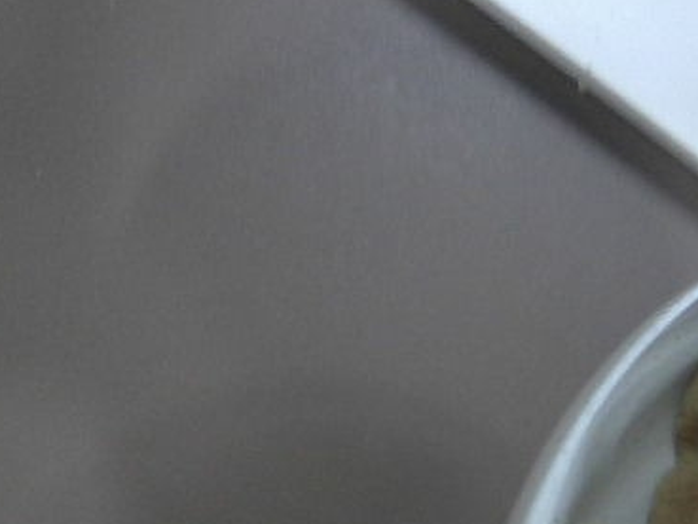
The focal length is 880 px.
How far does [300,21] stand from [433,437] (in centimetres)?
13.4

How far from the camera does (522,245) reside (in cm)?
29.6

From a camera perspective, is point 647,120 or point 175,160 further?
point 647,120

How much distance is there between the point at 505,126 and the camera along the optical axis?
29.7 cm

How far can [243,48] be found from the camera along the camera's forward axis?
0.261m

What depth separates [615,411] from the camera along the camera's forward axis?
178mm

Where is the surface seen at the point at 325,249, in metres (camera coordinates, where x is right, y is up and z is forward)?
(-0.007, 0.004, 0.266)

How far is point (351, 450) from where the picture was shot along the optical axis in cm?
26.5

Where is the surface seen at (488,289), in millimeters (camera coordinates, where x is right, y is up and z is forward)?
(46, -9, 289)

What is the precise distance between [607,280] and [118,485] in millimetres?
178

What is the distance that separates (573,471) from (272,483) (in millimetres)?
109

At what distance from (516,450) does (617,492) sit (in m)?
0.112

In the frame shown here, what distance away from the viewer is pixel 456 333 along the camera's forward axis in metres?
0.283

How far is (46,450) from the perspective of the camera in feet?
0.752

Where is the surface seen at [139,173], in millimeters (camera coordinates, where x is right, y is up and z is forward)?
(-57, 24, 245)

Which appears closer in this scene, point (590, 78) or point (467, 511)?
point (467, 511)

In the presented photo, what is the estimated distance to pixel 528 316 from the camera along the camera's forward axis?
11.61 inches

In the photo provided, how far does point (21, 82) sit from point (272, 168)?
70 millimetres

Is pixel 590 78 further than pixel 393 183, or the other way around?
pixel 590 78

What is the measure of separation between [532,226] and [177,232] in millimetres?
121

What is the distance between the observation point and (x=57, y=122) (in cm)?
23.8

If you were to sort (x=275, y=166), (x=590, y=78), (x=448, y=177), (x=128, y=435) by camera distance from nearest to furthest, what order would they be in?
(x=128, y=435), (x=275, y=166), (x=448, y=177), (x=590, y=78)

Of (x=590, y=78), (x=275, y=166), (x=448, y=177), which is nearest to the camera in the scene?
(x=275, y=166)
